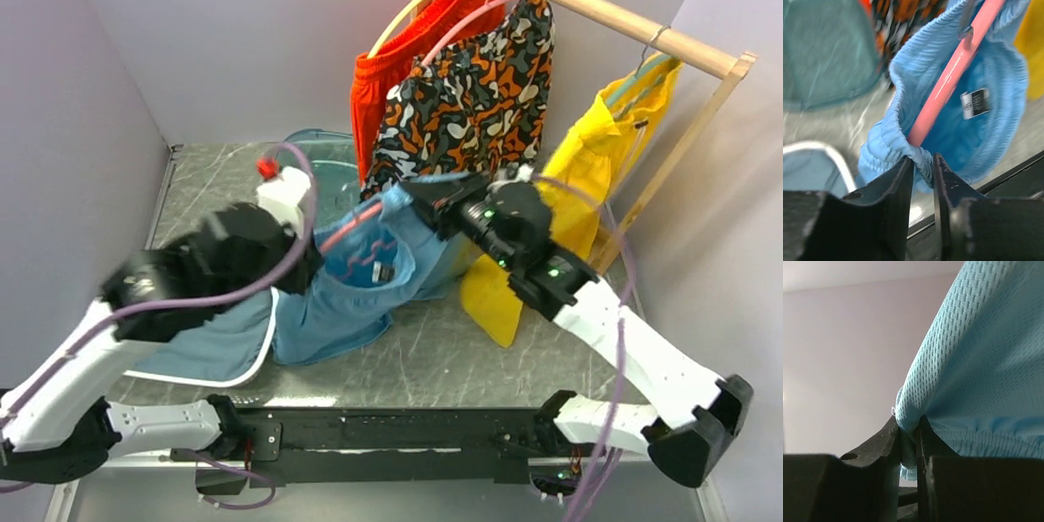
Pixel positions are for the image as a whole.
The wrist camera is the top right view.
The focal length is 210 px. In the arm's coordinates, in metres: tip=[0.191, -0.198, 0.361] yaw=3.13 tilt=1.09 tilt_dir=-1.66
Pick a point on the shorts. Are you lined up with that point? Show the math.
Shorts: at (998, 109)
Spot straight below the gripper: (923, 157)
Error right in the image ~ 0.090 m
Error up in the image ~ 0.062 m
Image right, in the arm's axes = (cos(yaw), sin(yaw)) = (cos(3.13), sin(3.13)) = (-1.000, 0.012)
Image up, in the arm's axes = (-sin(yaw), cos(yaw)) = (-0.012, -1.000)
Move = error right * image right + error up * image up = 0.090 * (-1.000, 0.012) + 0.062 * (-0.012, -1.000) = (-0.091, -0.061) m
Goal = tip + move = (0.191, -0.198) + (-0.091, -0.061) = (0.100, -0.259) m
Distance to move = sqrt((-0.091)**2 + (-0.061)**2) = 0.110 m
Lined up (within 0.02 m)? 0.110 >= 0.02, so no
